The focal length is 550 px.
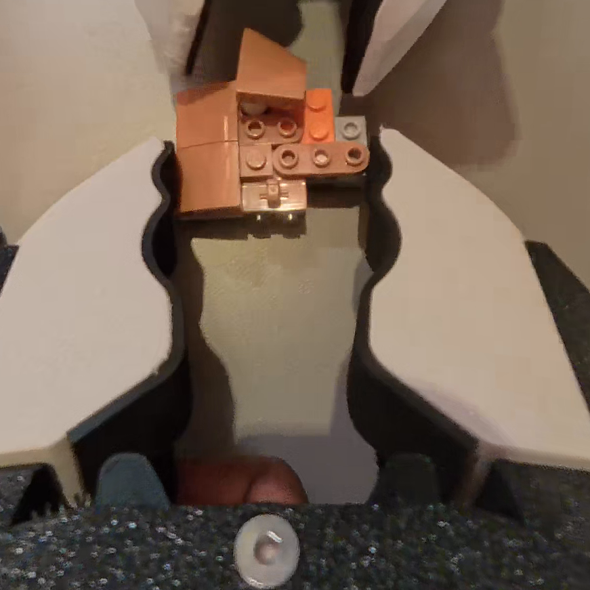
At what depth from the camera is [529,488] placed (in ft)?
0.21

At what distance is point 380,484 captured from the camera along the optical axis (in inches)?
2.55

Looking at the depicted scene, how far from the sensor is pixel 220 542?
56mm

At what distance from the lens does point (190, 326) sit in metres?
0.14

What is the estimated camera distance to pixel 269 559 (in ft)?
0.20

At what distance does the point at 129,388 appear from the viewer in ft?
0.23

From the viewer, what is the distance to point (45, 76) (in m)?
0.14
